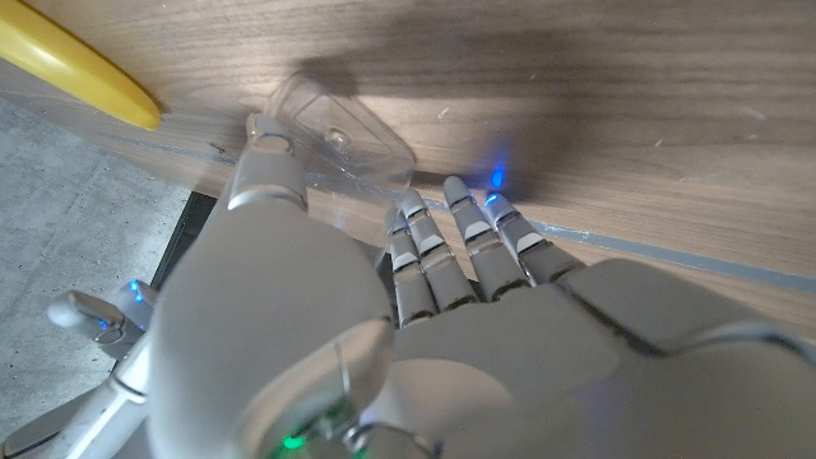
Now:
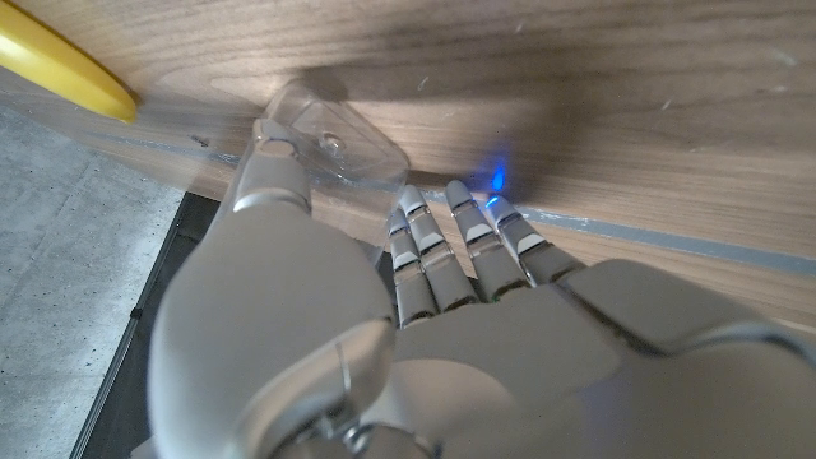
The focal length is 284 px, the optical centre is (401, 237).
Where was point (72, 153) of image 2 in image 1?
[82, 152]
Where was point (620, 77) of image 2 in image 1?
[618, 117]
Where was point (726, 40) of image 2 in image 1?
[708, 95]
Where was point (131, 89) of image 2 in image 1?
[158, 100]
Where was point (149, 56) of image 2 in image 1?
[182, 75]
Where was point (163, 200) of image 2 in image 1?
[170, 199]
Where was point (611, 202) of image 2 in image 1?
[609, 218]
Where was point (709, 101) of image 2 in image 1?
[695, 141]
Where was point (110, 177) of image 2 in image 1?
[118, 176]
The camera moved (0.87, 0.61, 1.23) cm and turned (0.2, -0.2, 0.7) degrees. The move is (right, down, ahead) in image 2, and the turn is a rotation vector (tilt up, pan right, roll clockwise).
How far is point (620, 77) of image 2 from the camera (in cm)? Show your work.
In image 1: (618, 117)
Lens distortion: small, but non-square pixels can throw off triangulation
Estimated depth ≈ 8.8 cm
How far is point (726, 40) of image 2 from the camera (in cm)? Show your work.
In image 1: (708, 95)
Lens distortion: small, but non-square pixels can throw off triangulation
Estimated depth ≈ 7.1 cm
